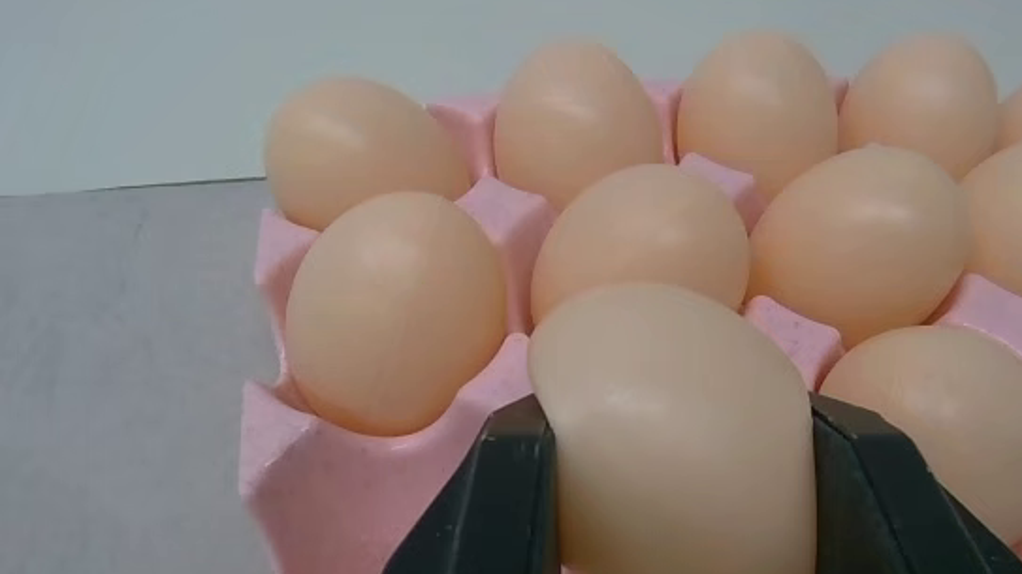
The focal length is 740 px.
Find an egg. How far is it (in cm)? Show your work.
Pixel: (396, 313)
Opposite edges: (308, 402), (475, 221)
Apparent span = √((475 − 308)² + (402 − 221)²) = 246 px
Physical span ≈ 4.2 cm
Distance = focal length × physical span ÷ apparent span = 740 × 4.2 ÷ 246 = 12.6 cm
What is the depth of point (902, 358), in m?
0.114
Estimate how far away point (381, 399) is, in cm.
12.3
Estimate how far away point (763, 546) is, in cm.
8.4
